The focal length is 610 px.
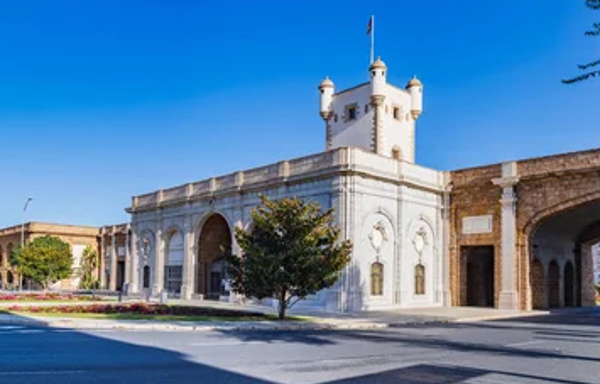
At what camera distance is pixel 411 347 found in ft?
47.6

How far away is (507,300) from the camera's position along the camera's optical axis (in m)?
32.8

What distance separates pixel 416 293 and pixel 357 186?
7978mm

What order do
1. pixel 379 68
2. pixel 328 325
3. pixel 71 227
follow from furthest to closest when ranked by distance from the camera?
pixel 71 227 → pixel 379 68 → pixel 328 325

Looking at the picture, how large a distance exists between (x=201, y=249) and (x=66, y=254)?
14.7 meters

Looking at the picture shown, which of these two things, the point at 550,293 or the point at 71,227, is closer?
the point at 550,293

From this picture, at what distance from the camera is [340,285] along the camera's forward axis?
3037cm

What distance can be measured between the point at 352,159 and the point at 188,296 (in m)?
17.5

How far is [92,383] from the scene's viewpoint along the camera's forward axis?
887 centimetres

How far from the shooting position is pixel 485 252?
123 feet

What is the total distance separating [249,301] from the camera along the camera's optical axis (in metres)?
36.3

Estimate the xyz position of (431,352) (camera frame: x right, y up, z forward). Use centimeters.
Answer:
(293, -357, 1339)

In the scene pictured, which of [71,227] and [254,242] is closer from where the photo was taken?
[254,242]

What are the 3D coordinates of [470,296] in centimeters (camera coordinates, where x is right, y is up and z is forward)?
(1056, -648, 3719)

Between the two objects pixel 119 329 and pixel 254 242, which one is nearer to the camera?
pixel 119 329

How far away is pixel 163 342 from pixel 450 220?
25268 mm

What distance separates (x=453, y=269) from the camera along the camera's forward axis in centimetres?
3642

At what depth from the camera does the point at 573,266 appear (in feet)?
134

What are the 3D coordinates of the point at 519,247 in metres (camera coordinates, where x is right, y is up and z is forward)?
(12.15, -3.09, 33.19)

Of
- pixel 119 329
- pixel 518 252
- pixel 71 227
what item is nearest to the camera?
pixel 119 329

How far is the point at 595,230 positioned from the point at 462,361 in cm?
3255

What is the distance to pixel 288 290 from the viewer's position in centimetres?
2366

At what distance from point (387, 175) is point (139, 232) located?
25.2 meters
